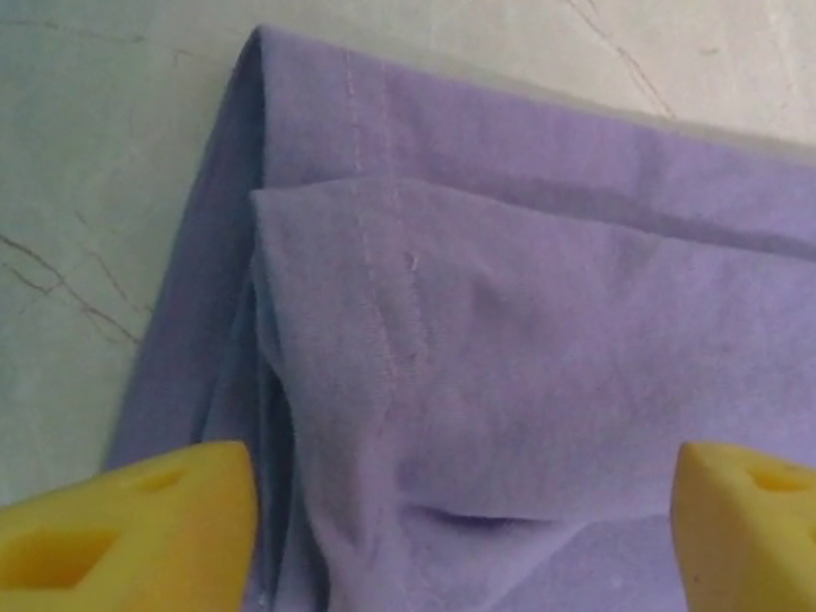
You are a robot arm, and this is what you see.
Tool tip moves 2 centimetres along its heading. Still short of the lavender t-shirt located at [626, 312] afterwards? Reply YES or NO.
YES
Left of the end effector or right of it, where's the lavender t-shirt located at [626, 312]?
Right
